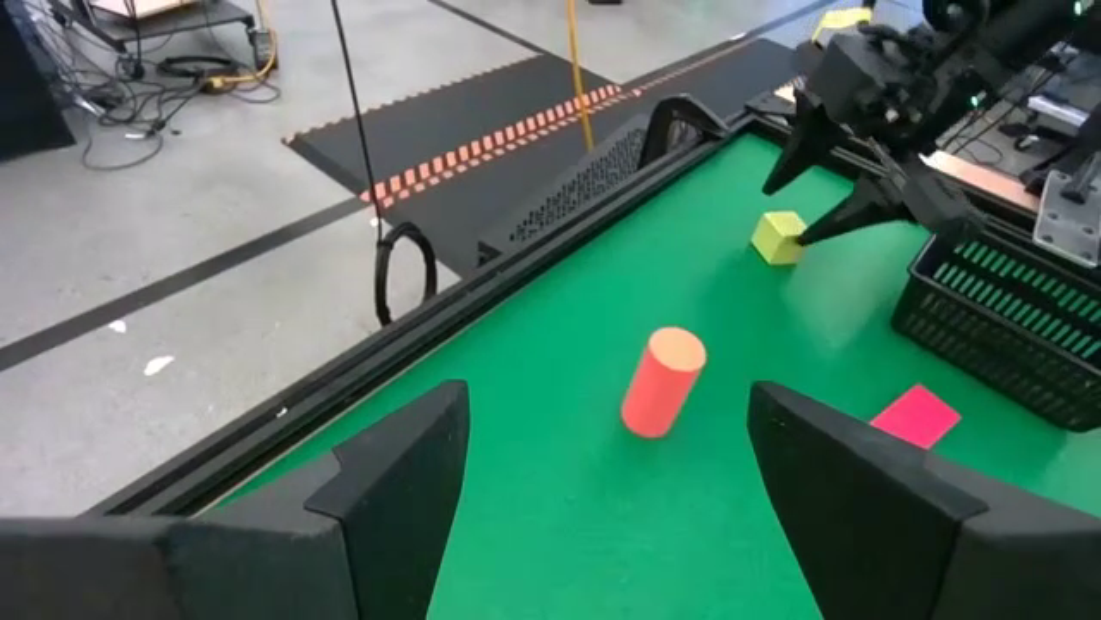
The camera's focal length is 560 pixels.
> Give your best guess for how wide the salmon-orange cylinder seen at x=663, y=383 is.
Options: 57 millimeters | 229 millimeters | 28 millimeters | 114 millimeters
28 millimeters
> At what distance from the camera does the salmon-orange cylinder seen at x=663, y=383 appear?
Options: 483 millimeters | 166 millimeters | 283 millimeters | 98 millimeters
283 millimeters
